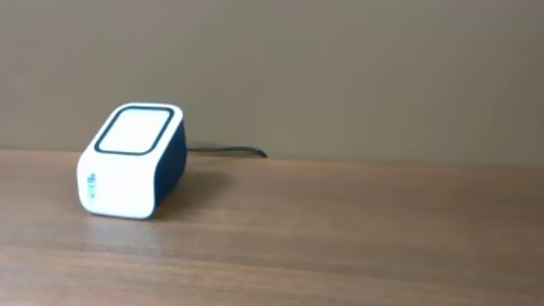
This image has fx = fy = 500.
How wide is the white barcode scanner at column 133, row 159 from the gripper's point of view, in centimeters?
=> Roughly 11.1 cm.
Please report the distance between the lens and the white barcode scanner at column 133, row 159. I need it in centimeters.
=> Somewhere near 50.1 cm.
